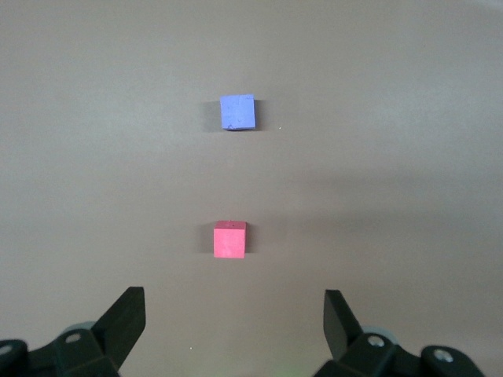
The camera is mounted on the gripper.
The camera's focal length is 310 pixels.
What forward advance puts the fingertips level with the pinkish-red cube located at (229, 233), in cm?
Answer: roughly 42.7 centimeters
What forward advance puts the fingertips level with the purple-blue cube located at (238, 107), in cm?
Answer: roughly 40.9 centimeters
The pinkish-red cube located at (229, 233), left of the hand or right of it?
Answer: left
Report the purple-blue cube located at (238, 107)'s offset above or below the gripper's aim line in the tool frame. I need it in cm.
Answer: up: 18.0 centimeters
